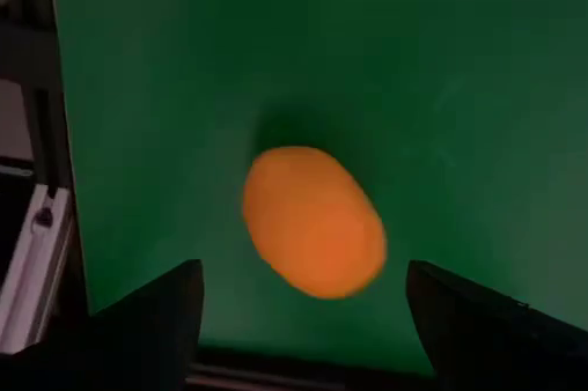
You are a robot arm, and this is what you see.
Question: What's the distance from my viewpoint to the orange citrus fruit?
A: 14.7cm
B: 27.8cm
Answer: A

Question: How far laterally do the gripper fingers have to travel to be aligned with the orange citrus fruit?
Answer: right 0.5cm

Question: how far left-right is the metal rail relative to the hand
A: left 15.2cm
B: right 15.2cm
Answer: A

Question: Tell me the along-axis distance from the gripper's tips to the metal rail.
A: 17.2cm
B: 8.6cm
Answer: B

